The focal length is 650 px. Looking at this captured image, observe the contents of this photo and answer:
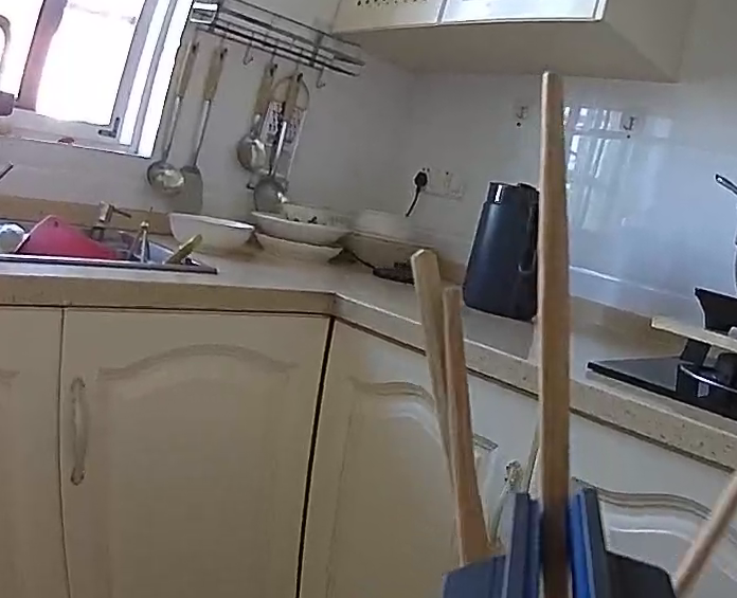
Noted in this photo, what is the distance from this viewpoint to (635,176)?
124.0 centimetres

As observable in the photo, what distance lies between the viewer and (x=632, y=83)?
124.5cm

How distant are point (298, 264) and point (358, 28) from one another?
1.898 ft

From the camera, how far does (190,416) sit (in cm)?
86.2

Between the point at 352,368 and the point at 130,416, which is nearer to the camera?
the point at 130,416

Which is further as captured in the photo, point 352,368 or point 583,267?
point 583,267

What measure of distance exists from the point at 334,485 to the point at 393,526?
0.451ft

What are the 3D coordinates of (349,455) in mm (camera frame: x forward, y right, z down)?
(967, -33, 232)

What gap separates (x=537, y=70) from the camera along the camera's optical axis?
138.0cm

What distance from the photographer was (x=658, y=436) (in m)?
0.603

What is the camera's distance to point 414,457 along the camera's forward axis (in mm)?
866

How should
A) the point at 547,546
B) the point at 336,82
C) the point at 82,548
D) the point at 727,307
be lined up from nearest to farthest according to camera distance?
the point at 547,546 < the point at 727,307 < the point at 82,548 < the point at 336,82

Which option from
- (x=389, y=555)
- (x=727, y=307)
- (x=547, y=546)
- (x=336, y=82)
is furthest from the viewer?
(x=336, y=82)

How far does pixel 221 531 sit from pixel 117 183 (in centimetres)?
72.6

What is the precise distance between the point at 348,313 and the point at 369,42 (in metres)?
0.825

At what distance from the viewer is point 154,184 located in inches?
51.81

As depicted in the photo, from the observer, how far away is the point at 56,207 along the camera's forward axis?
1.155 metres

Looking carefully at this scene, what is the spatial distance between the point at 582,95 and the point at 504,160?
0.246m

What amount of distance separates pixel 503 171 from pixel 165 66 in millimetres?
810

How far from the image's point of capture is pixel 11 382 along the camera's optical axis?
2.243 feet

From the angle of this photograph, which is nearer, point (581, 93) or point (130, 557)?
point (130, 557)

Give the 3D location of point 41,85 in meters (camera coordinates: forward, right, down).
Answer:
(1.197, -0.709, -0.441)

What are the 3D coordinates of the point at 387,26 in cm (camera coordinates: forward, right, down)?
(136.3, 1.4, -59.8)
